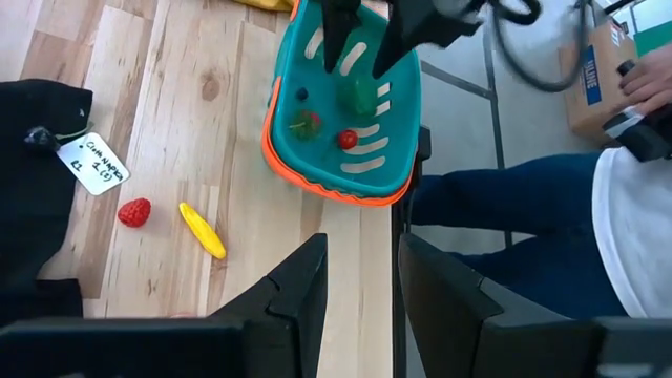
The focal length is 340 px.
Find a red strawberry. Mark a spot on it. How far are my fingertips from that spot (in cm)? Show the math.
Where the fingertips would meet: at (369, 251), depth ≈ 11.0 cm
Red strawberry: at (133, 213), depth ≈ 29.9 cm
Forward = object depth - fingertip depth = 29.9 - 11.0 = 18.9 cm
Right of the fingertips ≈ -19.1 cm
Down from the fingertips ≈ 0.0 cm
Distance = √(forward² + right² + down²) = √(18.9² + (-19.1)² + 0.0²) = 26.9 cm
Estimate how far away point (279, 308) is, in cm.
6.1
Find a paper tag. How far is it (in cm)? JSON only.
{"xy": [93, 163], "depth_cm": 30.2}
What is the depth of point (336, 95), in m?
0.46
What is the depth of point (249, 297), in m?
0.07
